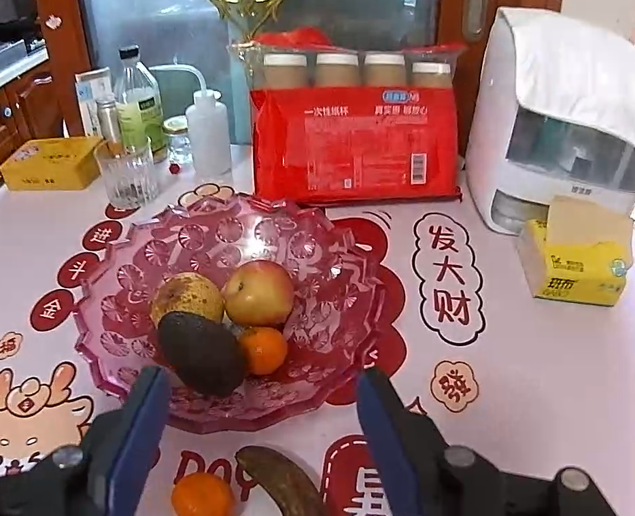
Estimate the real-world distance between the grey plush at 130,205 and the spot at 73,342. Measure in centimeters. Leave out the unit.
No grey plush in view
Along the viewing direction, how far away is the spot at 597,242? Measure in centimeters. Leave out the unit.
43.4
At what distance from the camera does the spot at 28,442 appear? Measure in centimeters. Leave out the unit.
28.4
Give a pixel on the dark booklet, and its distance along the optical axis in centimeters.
No dark booklet in this image
